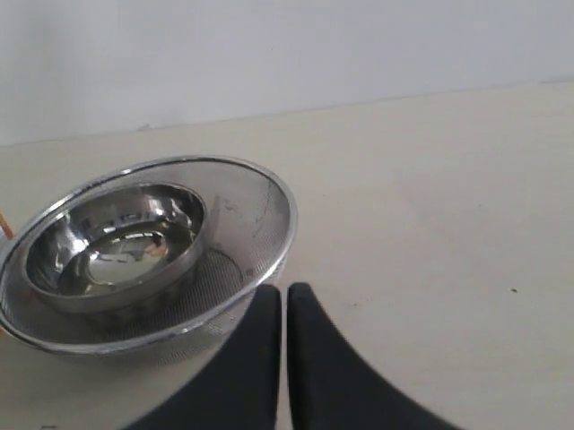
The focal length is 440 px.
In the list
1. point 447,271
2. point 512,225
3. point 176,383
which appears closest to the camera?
point 176,383

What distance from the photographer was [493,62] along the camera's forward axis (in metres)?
0.662

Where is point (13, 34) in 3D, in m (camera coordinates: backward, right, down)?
(-0.605, -0.369, -0.219)

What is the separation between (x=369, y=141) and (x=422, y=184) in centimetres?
12.0

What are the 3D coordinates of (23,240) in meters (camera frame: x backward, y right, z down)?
(-0.351, -0.206, 0.035)

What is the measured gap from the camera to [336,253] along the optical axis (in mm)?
400

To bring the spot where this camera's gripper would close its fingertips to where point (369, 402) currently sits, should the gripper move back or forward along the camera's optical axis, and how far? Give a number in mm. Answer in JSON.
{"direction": "back", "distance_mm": 55}

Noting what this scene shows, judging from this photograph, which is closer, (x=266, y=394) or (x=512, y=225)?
(x=266, y=394)

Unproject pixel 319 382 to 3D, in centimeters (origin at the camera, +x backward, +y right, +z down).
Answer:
(-7.1, 0.5, 3.0)

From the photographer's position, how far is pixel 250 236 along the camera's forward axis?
404mm

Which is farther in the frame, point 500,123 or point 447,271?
point 500,123

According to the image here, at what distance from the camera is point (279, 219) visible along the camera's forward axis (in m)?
0.367

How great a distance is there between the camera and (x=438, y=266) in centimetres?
37.3

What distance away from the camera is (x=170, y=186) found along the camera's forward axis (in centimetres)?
38.9

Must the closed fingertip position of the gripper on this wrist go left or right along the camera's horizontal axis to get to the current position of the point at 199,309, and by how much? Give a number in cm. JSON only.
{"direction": "left", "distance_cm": 6.6}

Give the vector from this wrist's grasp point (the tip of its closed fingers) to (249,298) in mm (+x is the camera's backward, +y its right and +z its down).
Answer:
(-153, -22, 32)

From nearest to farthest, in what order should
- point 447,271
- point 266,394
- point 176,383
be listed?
point 266,394 → point 176,383 → point 447,271

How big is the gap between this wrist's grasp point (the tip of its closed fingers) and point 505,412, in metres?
0.219

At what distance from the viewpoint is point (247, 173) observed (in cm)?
39.9

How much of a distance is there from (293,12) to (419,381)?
495 millimetres

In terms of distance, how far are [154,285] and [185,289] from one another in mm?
38

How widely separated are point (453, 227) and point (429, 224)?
0.021 meters

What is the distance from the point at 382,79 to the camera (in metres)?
0.668

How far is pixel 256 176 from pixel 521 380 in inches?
9.72

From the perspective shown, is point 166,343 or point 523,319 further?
point 523,319

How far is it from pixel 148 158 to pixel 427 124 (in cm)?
38.3

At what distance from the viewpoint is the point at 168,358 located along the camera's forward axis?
278mm
